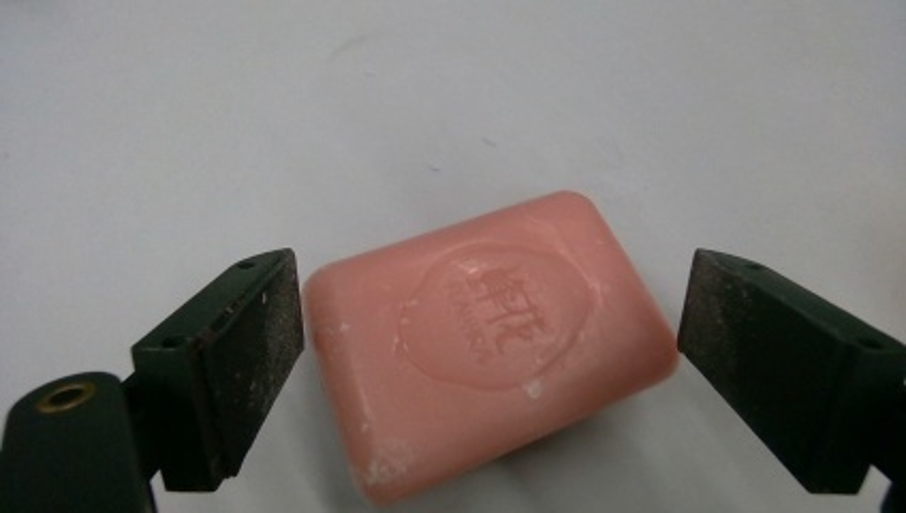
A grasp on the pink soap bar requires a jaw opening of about 4.8 centimeters.
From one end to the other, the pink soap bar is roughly 7.3 centimeters.
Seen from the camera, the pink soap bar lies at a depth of 8.9 centimeters.
